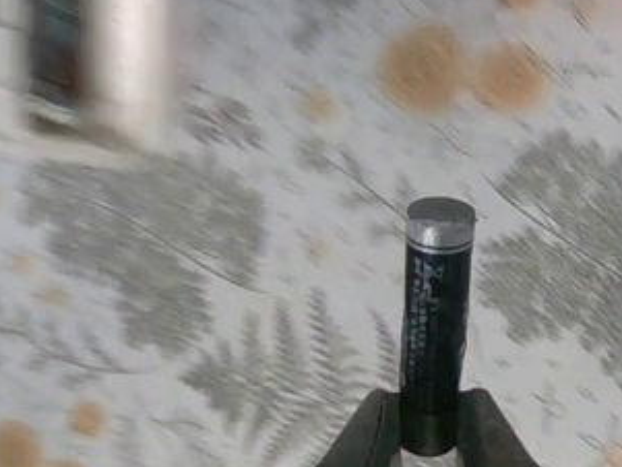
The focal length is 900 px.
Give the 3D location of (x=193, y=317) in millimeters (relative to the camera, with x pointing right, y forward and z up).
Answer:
(-56, 452, -42)

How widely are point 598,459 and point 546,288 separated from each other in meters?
0.075

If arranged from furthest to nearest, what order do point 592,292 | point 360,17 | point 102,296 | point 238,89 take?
point 102,296 → point 238,89 → point 360,17 → point 592,292

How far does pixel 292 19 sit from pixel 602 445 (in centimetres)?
24.0

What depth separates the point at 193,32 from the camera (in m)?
0.459

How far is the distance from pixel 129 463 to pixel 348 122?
0.680ft

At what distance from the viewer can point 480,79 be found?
387 millimetres

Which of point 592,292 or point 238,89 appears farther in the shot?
point 238,89

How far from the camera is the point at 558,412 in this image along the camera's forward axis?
0.362m

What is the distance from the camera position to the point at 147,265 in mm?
466

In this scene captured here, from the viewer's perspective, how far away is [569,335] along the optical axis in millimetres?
362

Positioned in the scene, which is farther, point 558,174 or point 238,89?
point 238,89

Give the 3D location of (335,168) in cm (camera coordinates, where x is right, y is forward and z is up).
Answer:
(1.3, 41.8, 2.9)

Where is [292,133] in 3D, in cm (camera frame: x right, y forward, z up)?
(-0.7, 43.0, 4.6)

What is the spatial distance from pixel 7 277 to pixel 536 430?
0.987 feet

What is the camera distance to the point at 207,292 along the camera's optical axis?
0.448m

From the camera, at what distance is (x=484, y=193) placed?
1.258 feet

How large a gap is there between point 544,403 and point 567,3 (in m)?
0.169

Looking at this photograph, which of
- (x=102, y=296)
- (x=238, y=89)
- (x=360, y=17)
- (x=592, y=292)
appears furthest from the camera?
(x=102, y=296)

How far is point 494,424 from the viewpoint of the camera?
121 millimetres

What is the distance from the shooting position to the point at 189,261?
454mm

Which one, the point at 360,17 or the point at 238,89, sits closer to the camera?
the point at 360,17

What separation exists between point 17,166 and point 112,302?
0.097 meters
